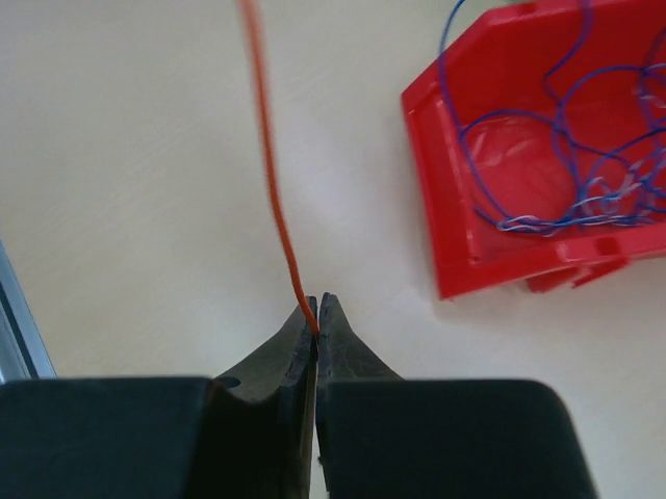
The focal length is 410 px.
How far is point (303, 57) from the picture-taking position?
28.7cm

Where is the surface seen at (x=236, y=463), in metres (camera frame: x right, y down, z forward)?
(-0.010, 0.022, 0.042)

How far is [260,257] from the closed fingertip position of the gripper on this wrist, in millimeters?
111

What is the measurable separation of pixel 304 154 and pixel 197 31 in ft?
0.464

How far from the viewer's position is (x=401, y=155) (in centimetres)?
25.5

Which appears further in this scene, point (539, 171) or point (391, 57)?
point (391, 57)

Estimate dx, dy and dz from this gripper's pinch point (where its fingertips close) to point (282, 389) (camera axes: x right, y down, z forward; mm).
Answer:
(-3, 3, -82)

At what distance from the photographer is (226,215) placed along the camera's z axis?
0.262 metres

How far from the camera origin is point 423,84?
21.8cm

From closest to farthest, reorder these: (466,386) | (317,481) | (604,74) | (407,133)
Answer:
1. (466,386)
2. (317,481)
3. (604,74)
4. (407,133)

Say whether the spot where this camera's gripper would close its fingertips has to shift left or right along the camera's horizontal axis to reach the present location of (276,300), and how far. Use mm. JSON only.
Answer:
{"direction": "left", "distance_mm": 29}

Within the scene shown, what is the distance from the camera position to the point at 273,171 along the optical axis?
0.262 meters

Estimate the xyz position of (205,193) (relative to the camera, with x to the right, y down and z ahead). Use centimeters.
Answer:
(-8.5, -3.8, 26.9)

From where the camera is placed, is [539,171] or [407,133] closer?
[539,171]

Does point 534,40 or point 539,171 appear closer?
point 534,40

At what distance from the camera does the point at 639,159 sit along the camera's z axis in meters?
0.217

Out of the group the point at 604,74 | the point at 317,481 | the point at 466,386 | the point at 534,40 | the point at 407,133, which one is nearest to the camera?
the point at 466,386

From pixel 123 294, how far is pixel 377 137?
0.189m

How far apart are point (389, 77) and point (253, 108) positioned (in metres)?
0.095

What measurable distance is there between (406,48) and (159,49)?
0.186 metres

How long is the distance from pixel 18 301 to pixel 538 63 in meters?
0.342

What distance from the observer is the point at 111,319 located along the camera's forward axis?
0.836 feet

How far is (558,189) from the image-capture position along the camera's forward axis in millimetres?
230

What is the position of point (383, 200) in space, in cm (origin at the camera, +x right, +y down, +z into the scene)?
(2.9, -3.2, 24.9)

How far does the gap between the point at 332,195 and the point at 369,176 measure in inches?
1.03

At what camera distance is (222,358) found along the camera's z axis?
0.779ft

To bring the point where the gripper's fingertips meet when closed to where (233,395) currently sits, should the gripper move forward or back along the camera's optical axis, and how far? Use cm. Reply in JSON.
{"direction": "back", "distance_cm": 10.9}
